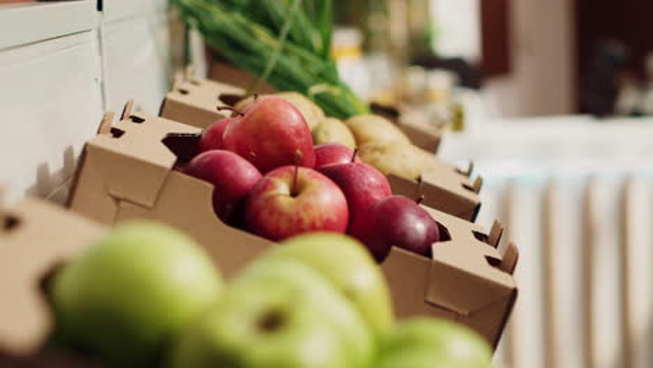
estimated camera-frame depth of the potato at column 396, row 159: 131 centimeters
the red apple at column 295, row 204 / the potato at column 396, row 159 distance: 28 centimeters
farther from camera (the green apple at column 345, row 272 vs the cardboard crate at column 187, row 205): the cardboard crate
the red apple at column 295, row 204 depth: 105 centimeters
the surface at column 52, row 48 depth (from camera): 110 centimeters
